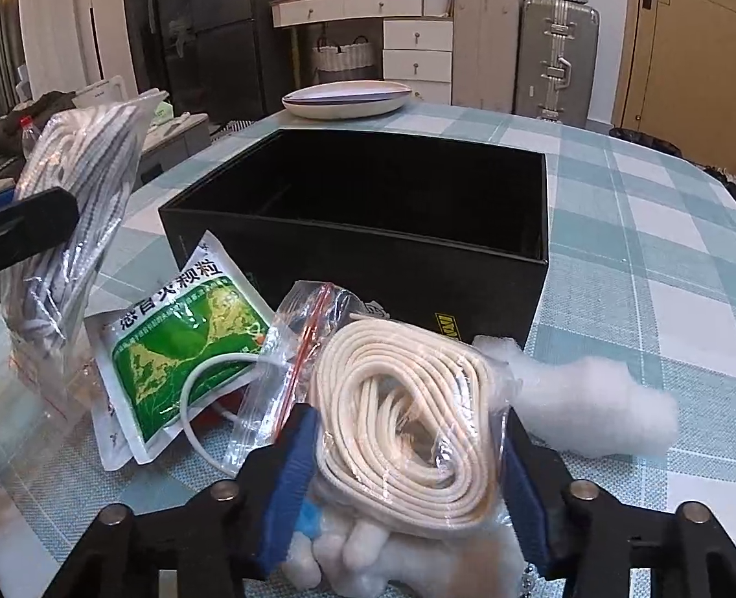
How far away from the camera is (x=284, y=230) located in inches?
6.05

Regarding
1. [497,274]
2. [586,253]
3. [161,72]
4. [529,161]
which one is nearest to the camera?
[497,274]

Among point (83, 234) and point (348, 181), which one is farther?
point (348, 181)

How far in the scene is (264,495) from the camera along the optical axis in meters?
0.075

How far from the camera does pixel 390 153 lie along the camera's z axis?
23.6cm

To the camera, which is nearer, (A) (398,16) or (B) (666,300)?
(B) (666,300)

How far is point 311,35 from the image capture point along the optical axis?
1.984 meters

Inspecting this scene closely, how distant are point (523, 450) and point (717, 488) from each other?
0.427 feet

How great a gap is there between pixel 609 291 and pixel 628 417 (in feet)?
0.414

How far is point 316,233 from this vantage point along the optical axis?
0.149 m

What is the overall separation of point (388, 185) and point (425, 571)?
217 mm

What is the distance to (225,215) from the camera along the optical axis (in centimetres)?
16.0

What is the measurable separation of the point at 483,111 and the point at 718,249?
39.7 centimetres

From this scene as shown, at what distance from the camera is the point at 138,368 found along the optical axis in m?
0.133

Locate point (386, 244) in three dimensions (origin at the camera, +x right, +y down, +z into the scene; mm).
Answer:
(6, -19, 140)

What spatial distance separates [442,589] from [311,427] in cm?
6.4

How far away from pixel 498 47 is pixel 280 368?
1846mm

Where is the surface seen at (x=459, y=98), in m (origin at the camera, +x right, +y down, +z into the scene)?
(0.415, -0.967, 1.698)

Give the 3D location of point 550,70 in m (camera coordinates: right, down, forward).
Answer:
(0.767, -1.016, 1.397)

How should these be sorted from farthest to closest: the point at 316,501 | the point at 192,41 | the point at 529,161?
1. the point at 192,41
2. the point at 529,161
3. the point at 316,501

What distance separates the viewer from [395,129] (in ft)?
1.536

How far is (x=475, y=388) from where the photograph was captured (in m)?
0.114
